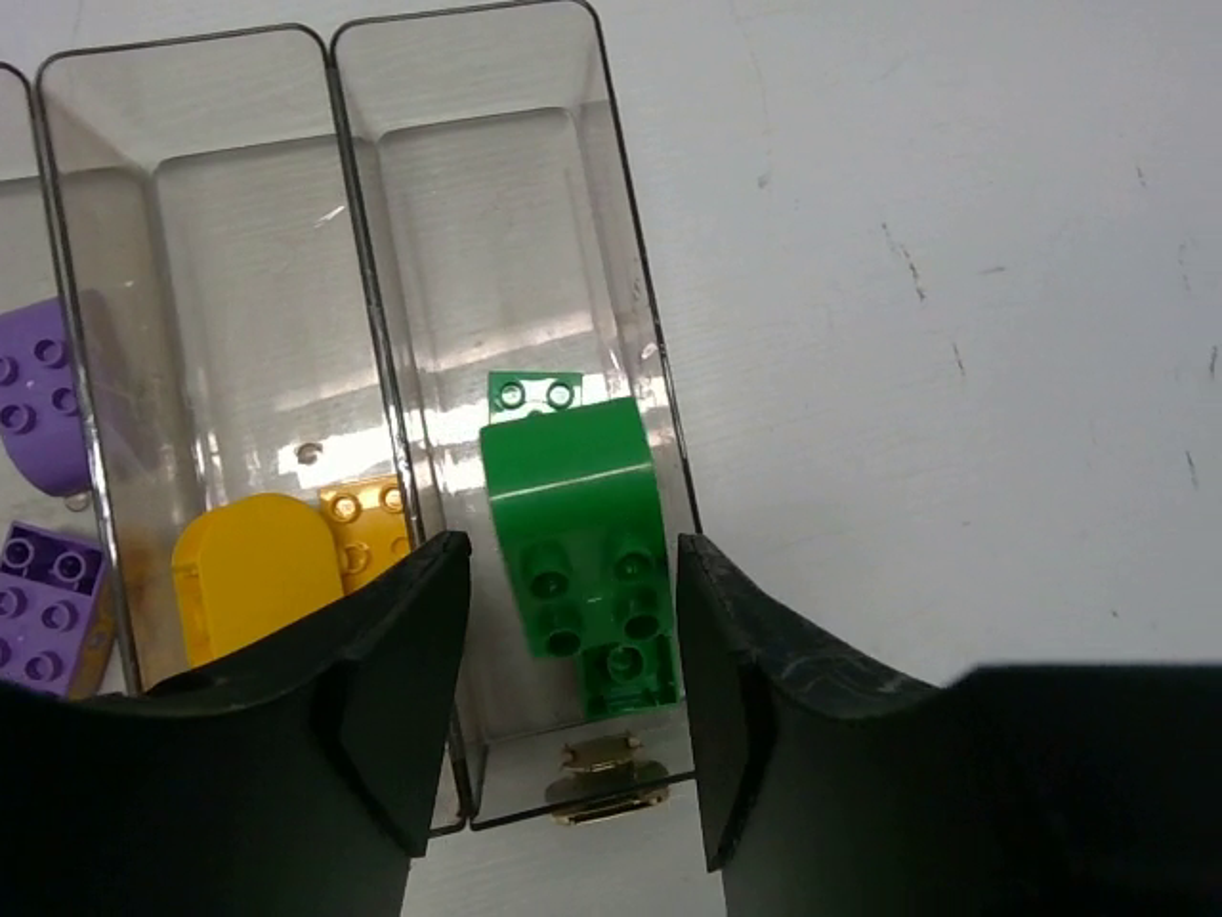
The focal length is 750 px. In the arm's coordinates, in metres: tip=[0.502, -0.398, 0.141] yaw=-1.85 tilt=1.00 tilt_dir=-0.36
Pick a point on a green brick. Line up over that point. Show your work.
Green brick: at (573, 516)
Where the gripper would land: (567, 550)
Error right in the picture ≈ 0.001 m
Error up in the picture ≈ 0.007 m
Picture right, in the arm's axes = (cos(yaw), sin(yaw)) = (cos(-1.85), sin(-1.85)) = (-0.276, -0.961)
Picture up, in the arm's axes = (-sin(yaw), cos(yaw)) = (0.961, -0.276)
Move = error right × picture right + error up × picture up = 0.001 × (-0.276, -0.961) + 0.007 × (0.961, -0.276) = (0.006, -0.003) m
Target = tip + move = (0.502, -0.398) + (0.006, -0.003) = (0.508, -0.401) m
Distance to move = √(0.006² + (-0.003)²) = 0.007 m
Lined up to begin with (within 0.02 m)? 0.007 < 0.02, so yes
